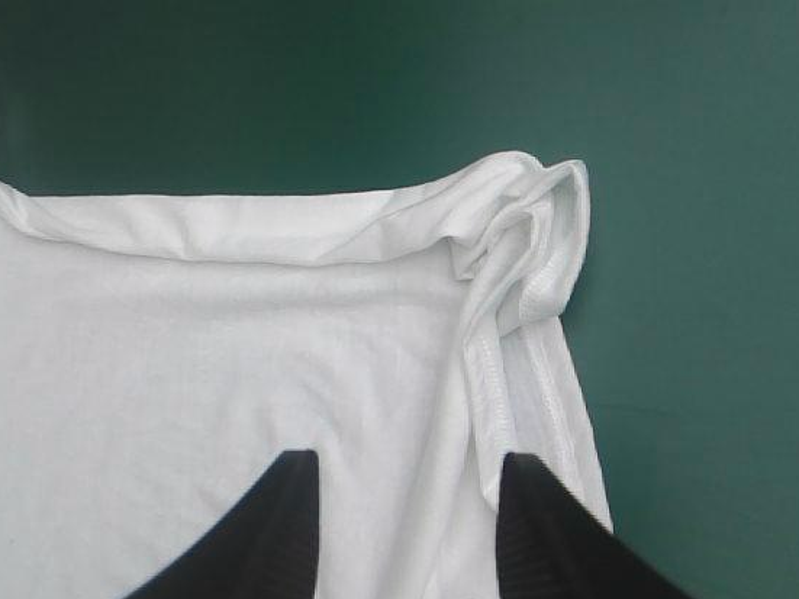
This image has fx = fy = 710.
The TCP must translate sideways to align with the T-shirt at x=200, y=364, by 10.9 centimeters left.
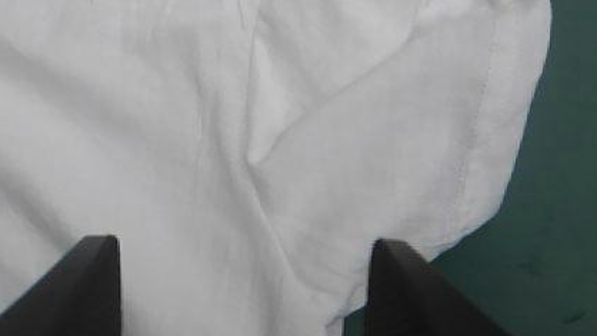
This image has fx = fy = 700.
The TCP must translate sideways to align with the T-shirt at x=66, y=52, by 7.1 centimeters left.
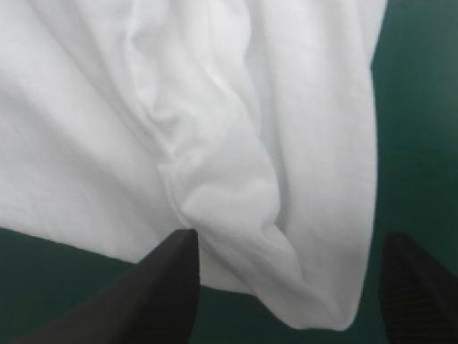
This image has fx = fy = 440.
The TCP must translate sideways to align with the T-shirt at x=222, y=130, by 1.9 centimeters left.
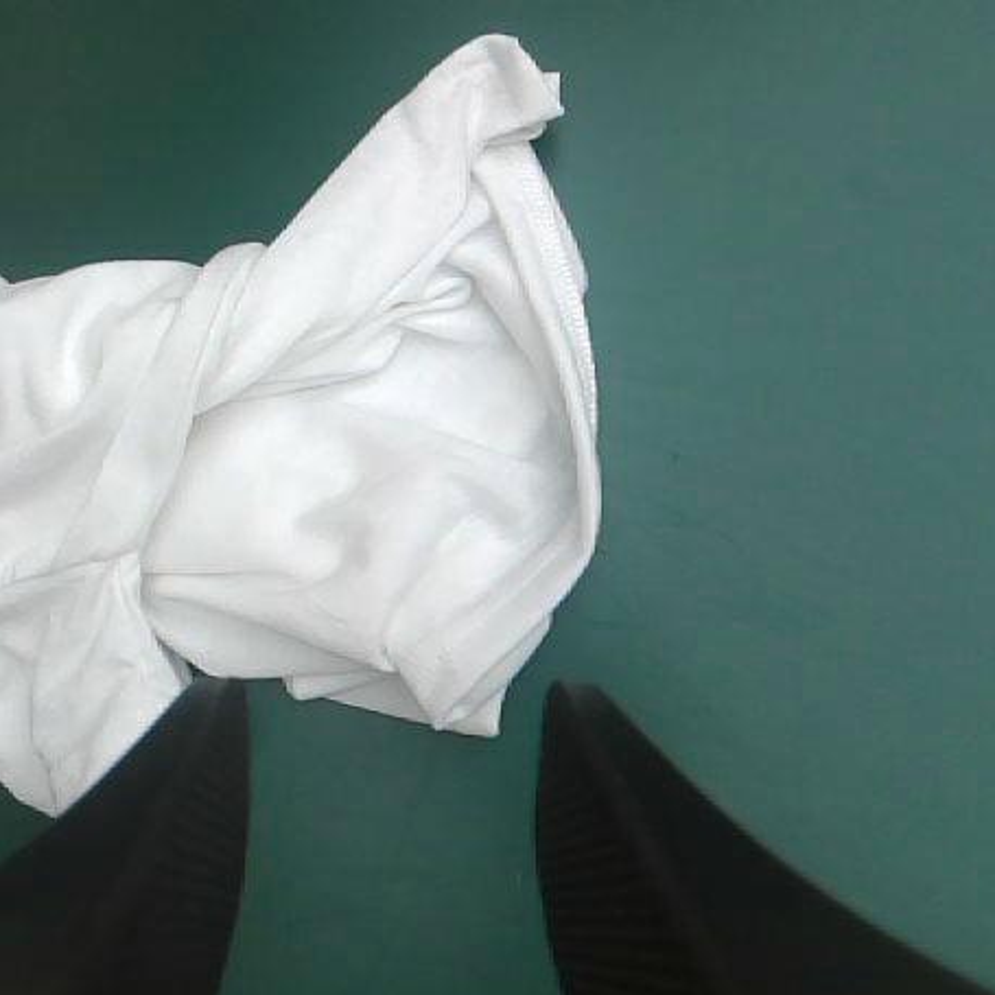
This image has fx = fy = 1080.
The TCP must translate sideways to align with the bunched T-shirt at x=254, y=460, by 4.2 centimeters left.
